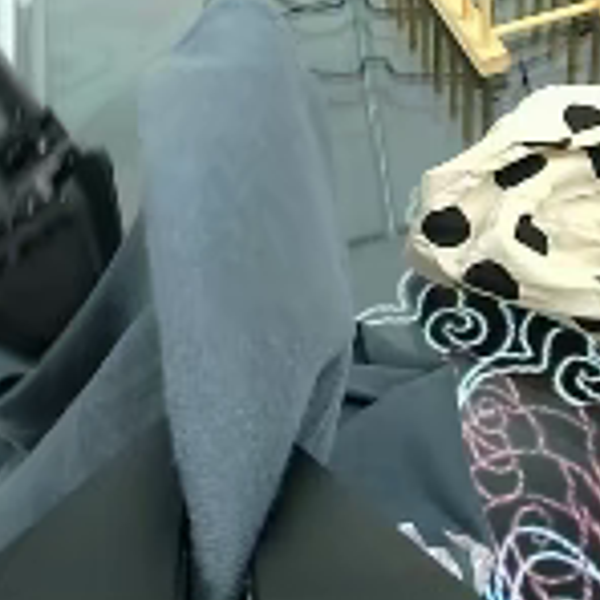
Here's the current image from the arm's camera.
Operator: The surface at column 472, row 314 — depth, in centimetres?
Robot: 51.8 centimetres.
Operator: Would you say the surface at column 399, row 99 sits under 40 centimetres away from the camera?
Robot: No.
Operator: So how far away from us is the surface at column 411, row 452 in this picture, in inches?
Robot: 17.8 inches.
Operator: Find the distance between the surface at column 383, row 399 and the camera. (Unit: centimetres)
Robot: 46.7 centimetres.
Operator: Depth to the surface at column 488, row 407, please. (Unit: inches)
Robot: 18.6 inches.
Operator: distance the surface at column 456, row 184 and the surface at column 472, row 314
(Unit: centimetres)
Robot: 7.4 centimetres.
